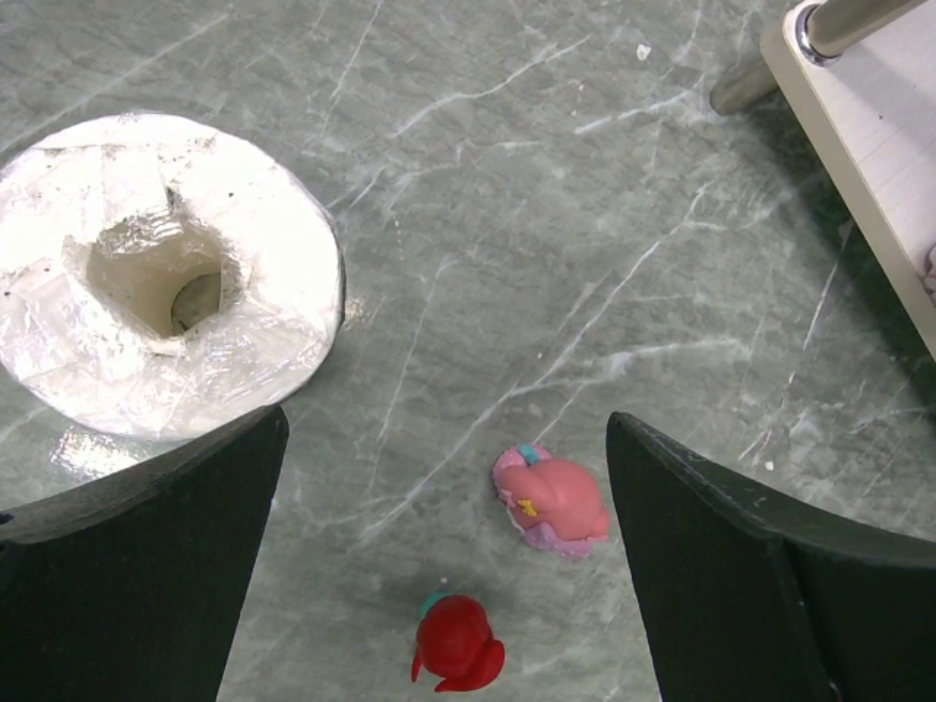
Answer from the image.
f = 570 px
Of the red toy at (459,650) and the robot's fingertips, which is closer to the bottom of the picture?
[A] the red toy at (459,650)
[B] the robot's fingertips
A
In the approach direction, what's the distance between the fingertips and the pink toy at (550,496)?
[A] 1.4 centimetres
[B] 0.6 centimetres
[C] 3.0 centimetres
C
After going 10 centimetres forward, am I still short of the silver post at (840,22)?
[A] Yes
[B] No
A
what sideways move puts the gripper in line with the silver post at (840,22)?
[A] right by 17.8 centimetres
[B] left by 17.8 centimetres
A
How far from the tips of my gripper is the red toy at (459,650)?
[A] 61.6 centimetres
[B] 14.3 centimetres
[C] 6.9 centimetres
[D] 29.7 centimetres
B
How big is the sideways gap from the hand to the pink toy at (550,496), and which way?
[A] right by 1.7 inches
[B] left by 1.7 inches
A
